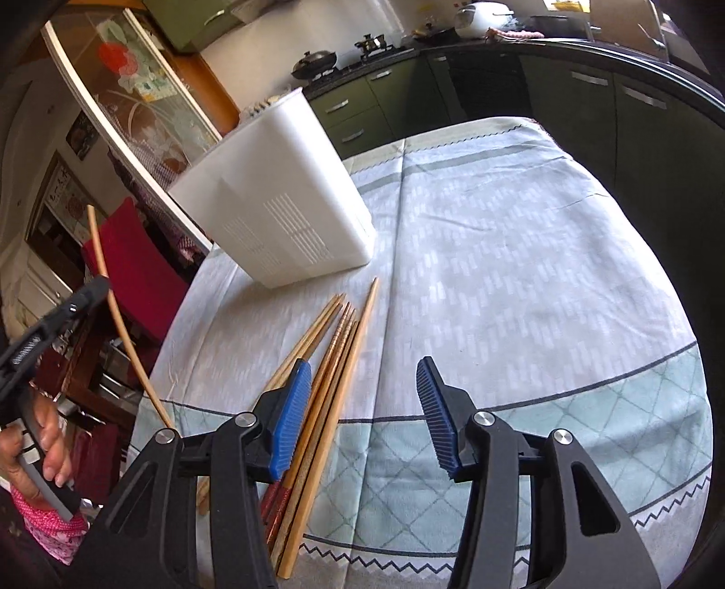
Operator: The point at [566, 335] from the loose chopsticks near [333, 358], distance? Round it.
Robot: 16 centimetres
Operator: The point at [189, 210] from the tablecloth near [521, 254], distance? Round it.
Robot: 28 centimetres
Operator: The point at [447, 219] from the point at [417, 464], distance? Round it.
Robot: 20 centimetres
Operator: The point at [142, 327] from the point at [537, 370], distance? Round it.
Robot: 119 centimetres
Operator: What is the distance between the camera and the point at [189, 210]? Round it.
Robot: 21 centimetres
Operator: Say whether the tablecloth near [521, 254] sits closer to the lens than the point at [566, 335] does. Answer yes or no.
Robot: no
